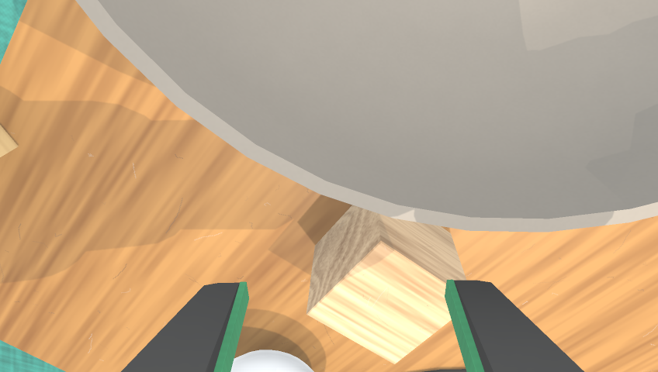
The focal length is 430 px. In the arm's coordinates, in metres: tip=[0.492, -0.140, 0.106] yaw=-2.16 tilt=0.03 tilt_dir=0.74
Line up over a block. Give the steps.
Block: at (382, 280)
Where the gripper would land: (348, 166)
Gap right in the image ≈ 0.010 m
Gap up in the image ≈ -0.020 m
Image right, in the arm's axes = (cos(yaw), sin(yaw)) = (cos(-2.16), sin(-2.16)) = (-0.556, -0.831)
Image up, in the arm's axes = (-sin(yaw), cos(yaw)) = (0.831, -0.556)
Move = gap right × image right + gap up × image up = 0.010 × (-0.556, -0.831) + (-0.020) × (0.831, -0.556) = (-0.022, 0.003) m
Goal = tip + move = (0.492, -0.140) + (-0.022, 0.003) = (0.470, -0.137) m
Length of the move = √((-0.022)² + 0.003²) = 0.022 m
Lined up before the move (within 0.02 m)? 0.022 ≥ 0.02, so no
